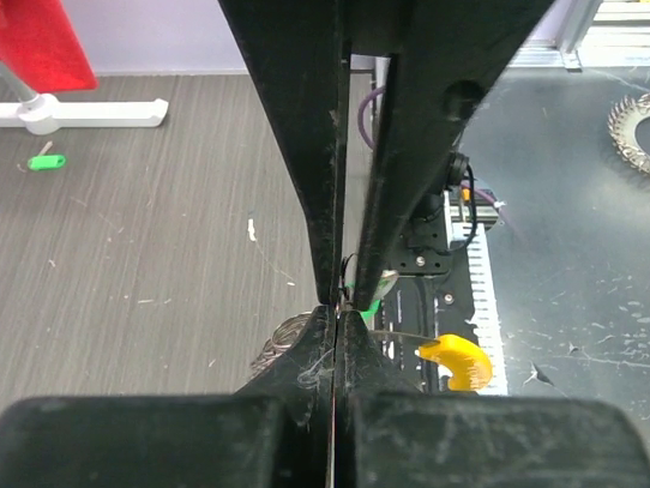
Q: Where along the depth axis is the point at (408,46), counting from the camera?
A: 8.0 centimetres
Q: What's the depth to the point at (566,130)?
A: 64.6 centimetres
Q: What's the 3D distance the point at (209,348) to the point at (566,130)?
A: 55.3 centimetres
Q: Please tell me the depth of the point at (547,333) as seen from the camera.
A: 50.1 centimetres
Q: Between the point at (300,264) and the point at (130,83), which is nearer the lens?
A: the point at (300,264)
Q: Would the point at (209,348) be more than 100 centimetres from the camera in this shot?
A: no
Q: Is the gap between the camera and the point at (427,245) smaller than 22 centimetres?
A: no
